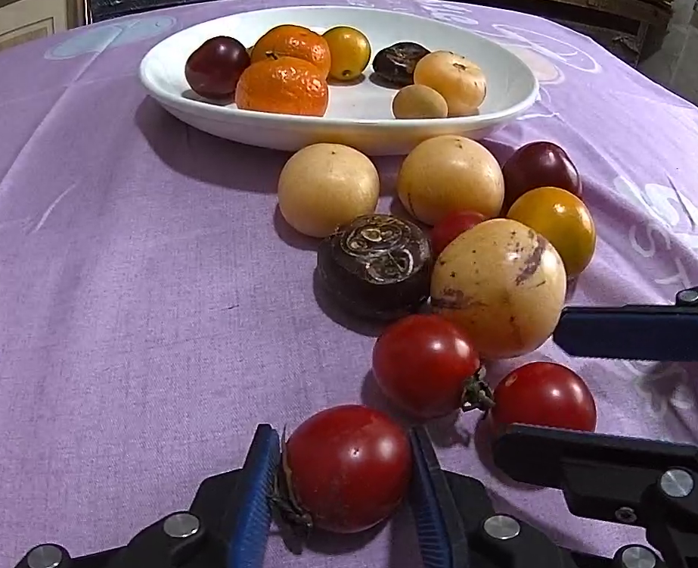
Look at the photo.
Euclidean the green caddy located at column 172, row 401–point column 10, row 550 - Not in view
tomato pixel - column 347, row 468
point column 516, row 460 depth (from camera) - 4 inches
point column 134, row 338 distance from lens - 6 inches
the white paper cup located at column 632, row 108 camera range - Not visible
